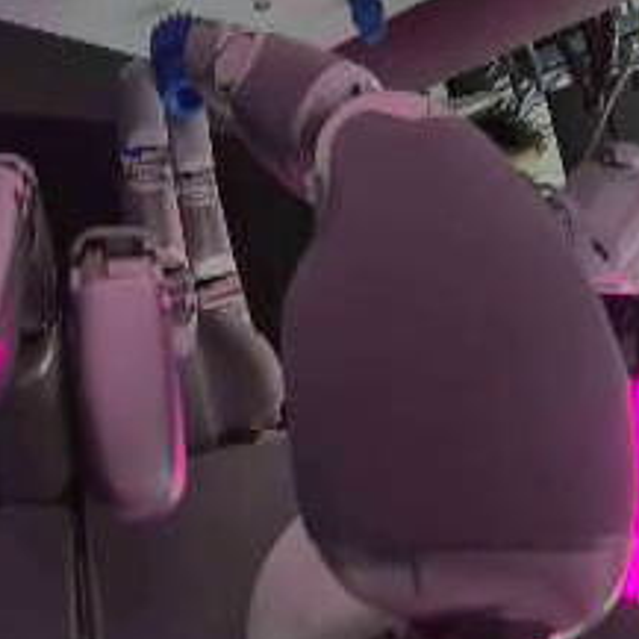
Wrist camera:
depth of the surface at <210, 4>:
16 cm.
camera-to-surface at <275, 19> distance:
20 cm.
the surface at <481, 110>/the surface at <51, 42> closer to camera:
The surface at <51, 42>.
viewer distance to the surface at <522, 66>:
118 cm.
